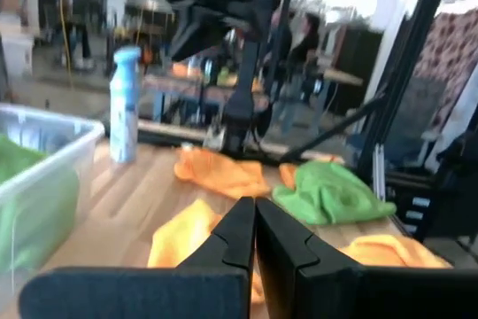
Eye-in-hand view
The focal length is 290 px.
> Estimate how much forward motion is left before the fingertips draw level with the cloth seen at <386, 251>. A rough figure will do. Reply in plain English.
The gripper's remaining advance to be level with the cloth seen at <386, 251> is 0.24 m.
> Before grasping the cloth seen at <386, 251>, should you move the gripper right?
yes
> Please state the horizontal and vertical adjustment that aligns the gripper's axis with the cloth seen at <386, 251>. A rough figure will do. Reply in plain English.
To line the gripper up with the cloth seen at <386, 251> in its own frame, it should move 0.21 m right and 0.20 m down.
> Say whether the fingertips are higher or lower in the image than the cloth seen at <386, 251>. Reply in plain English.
The fingertips are higher in the image.
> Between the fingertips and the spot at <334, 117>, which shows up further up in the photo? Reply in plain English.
The spot at <334, 117> is further up in the photo.
